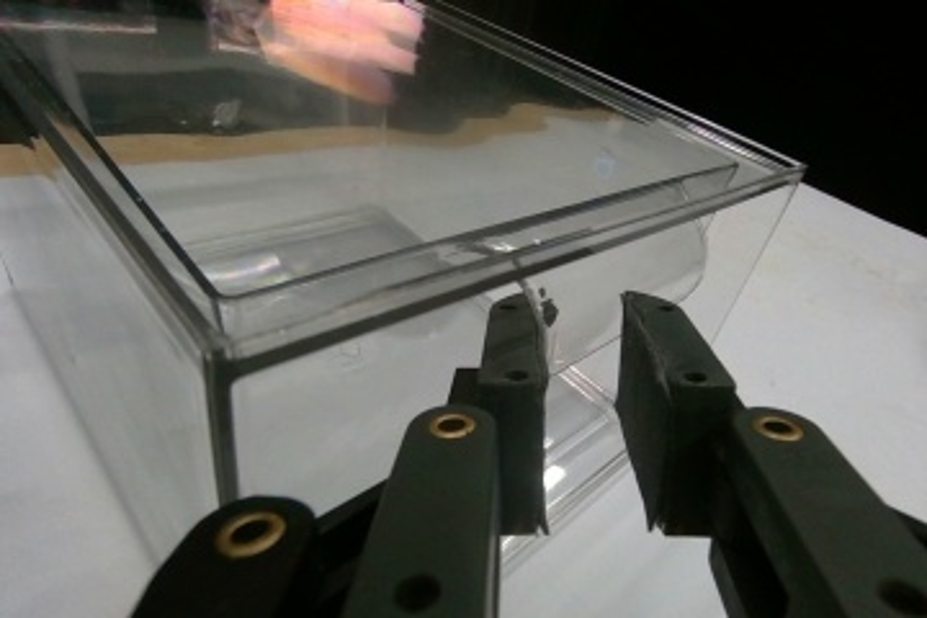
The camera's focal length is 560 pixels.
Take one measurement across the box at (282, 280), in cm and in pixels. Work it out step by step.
Real size ~ 23.8 cm
Edge pixels: (14, 280), (745, 280)
Size in pixels = 745 - 14 = 731 px
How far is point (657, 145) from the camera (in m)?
0.181
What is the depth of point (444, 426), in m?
0.071
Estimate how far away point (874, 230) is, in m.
0.493
